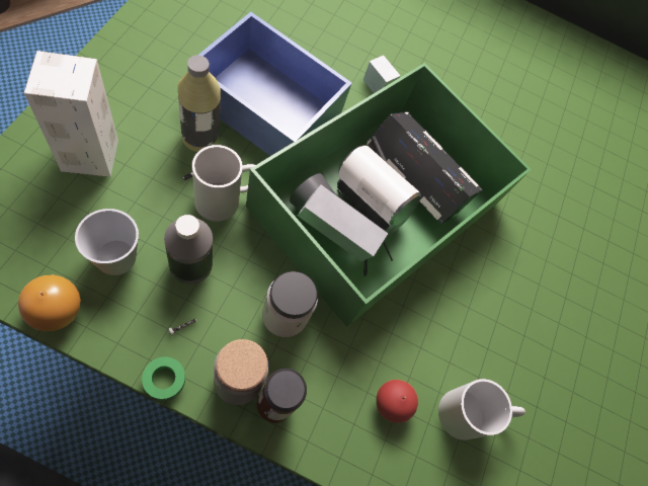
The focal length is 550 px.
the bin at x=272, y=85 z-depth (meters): 1.027
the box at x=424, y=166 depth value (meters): 0.920
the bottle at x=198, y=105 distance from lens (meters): 0.832
